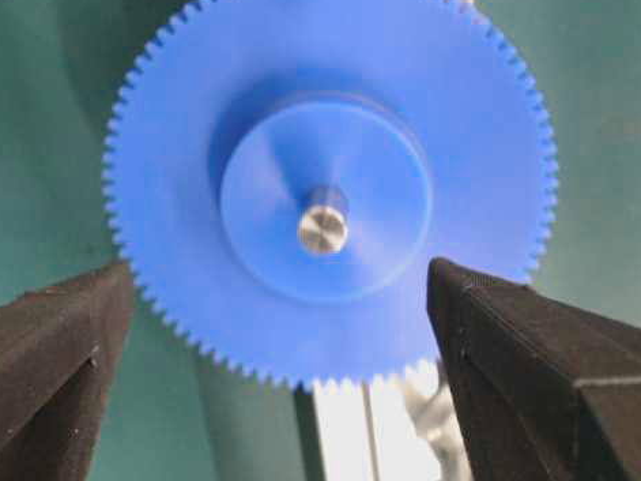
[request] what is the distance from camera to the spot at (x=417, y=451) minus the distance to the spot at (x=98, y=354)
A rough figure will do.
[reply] 6 inches
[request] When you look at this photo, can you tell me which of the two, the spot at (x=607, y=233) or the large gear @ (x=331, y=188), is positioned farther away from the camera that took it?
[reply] the spot at (x=607, y=233)
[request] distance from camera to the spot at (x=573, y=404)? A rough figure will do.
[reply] 4 inches
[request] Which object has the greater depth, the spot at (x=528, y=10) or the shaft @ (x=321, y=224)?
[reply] the spot at (x=528, y=10)
